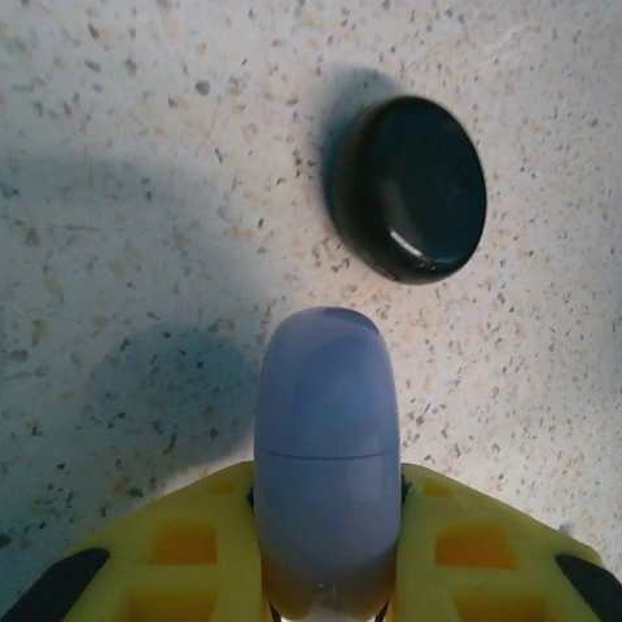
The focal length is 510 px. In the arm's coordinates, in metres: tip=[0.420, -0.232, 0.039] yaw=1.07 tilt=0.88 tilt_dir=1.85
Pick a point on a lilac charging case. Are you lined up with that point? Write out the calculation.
Lilac charging case: at (327, 441)
Where the gripper would land if lowered vertically: (253, 471)
Error right in the image ~ -0.018 m, ignoring height (the point only appears right of the landing spot because of the viewpoint)
Error up in the image ~ 0.014 m
Image right, in the arm's axes = (cos(yaw), sin(yaw)) = (cos(1.07), sin(1.07)) = (0.480, 0.877)
Image up, in the arm's axes = (-sin(yaw), cos(yaw)) = (-0.877, 0.480)
Move = error right * image right + error up * image up = -0.018 * (0.480, 0.877) + 0.014 * (-0.877, 0.480) = (-0.021, -0.009) m
Goal = tip + move = (0.420, -0.232) + (-0.021, -0.009) = (0.399, -0.241) m
Distance to move = sqrt((-0.021)**2 + (-0.009)**2) = 0.023 m
Lined up (within 0.02 m)? 0.023 >= 0.02, so no
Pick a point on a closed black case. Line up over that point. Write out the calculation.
Closed black case: at (407, 188)
Where the gripper would land if lowered vertically: (253, 471)
Error right in the image ~ 0.029 m
Error up in the image ~ 0.066 m
Image right, in the arm's axes = (cos(yaw), sin(yaw)) = (cos(1.07), sin(1.07)) = (0.480, 0.877)
Image up, in the arm's axes = (-sin(yaw), cos(yaw)) = (-0.877, 0.480)
Move = error right * image right + error up * image up = 0.029 * (0.480, 0.877) + 0.066 * (-0.877, 0.480) = (-0.044, 0.057) m
Goal = tip + move = (0.420, -0.232) + (-0.044, 0.057) = (0.376, -0.175) m
Distance to move = sqrt((-0.044)**2 + 0.057**2) = 0.072 m
Already lined up (within 0.02 m)? 0.072 >= 0.02, so no
